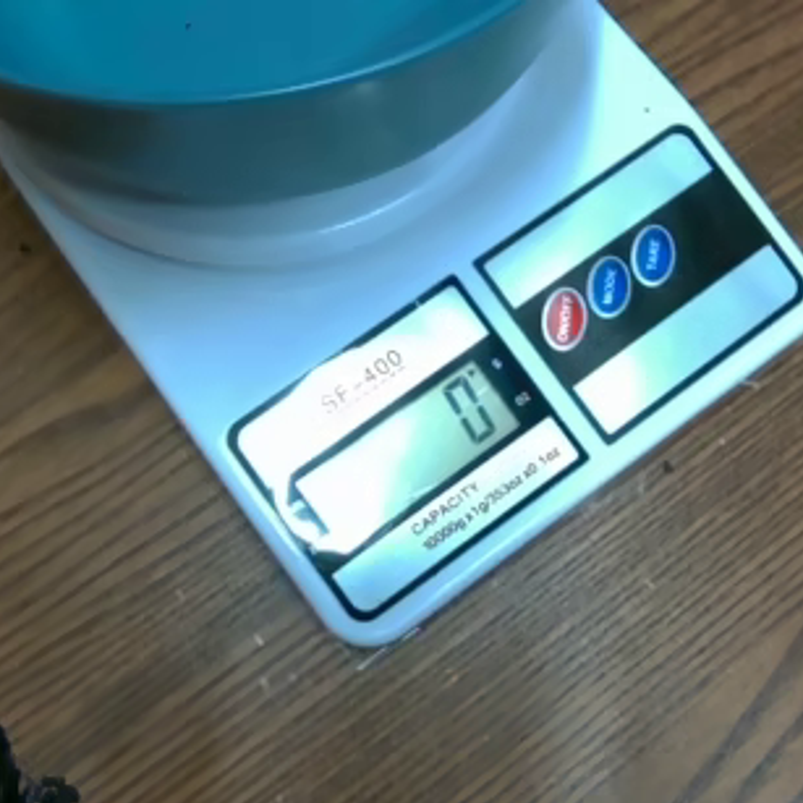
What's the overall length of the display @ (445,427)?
The actual length of the display @ (445,427) is close to 0.053 meters.
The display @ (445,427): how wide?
The display @ (445,427) is approximately 0.020 meters in width.
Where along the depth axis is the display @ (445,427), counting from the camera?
Measured from the camera, the display @ (445,427) is 0.203 meters away.
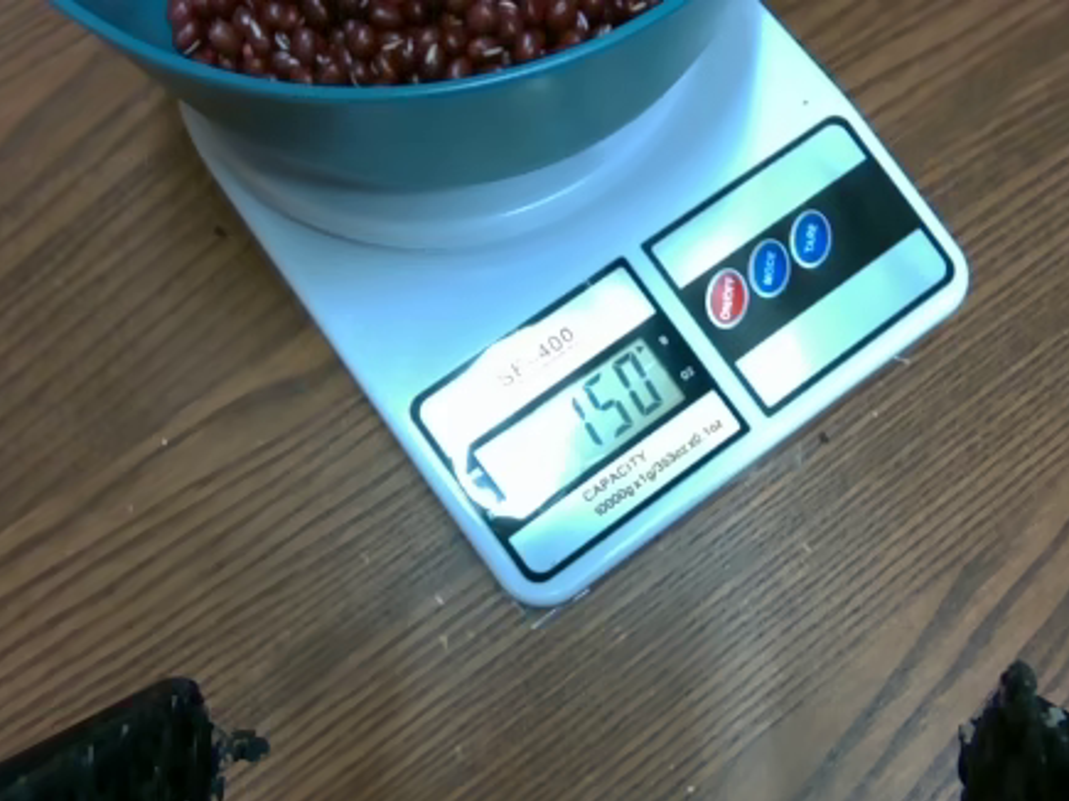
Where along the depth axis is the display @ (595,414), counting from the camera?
Measured from the camera, the display @ (595,414) is 0.203 meters away.
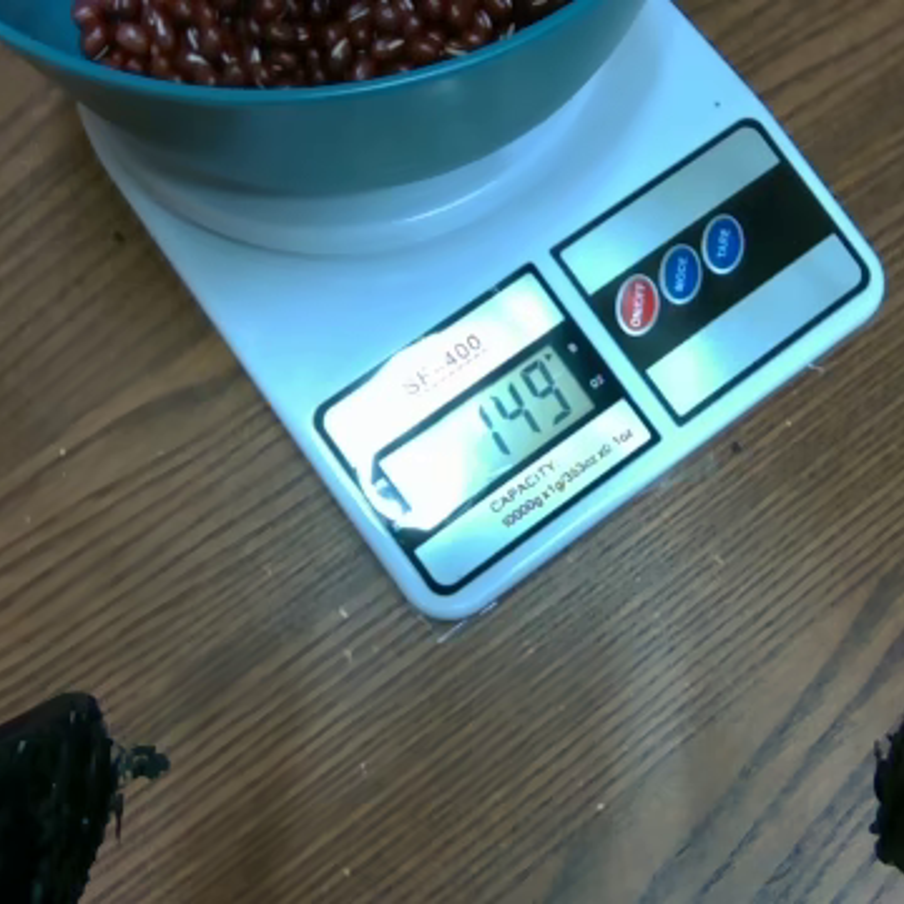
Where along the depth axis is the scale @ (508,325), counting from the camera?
Measured from the camera, the scale @ (508,325) is 0.206 meters away.
